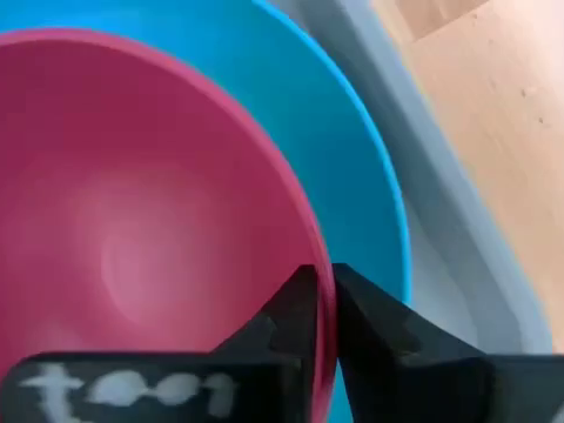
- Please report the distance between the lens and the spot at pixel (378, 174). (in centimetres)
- 13.1 cm
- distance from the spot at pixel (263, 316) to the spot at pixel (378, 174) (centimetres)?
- 7.7 cm
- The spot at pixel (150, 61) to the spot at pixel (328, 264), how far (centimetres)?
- 7.1 cm
